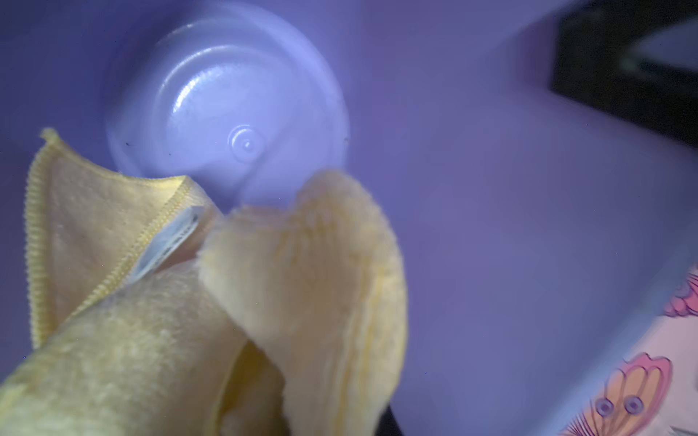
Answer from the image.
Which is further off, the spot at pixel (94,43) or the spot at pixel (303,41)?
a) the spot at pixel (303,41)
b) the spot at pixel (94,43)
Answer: a
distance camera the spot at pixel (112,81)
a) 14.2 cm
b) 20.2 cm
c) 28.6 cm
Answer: a
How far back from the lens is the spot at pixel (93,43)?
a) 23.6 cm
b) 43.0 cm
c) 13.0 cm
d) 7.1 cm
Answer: c
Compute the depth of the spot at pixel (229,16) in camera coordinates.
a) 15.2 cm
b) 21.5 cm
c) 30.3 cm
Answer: a
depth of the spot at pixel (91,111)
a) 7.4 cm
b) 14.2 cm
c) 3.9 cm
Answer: b
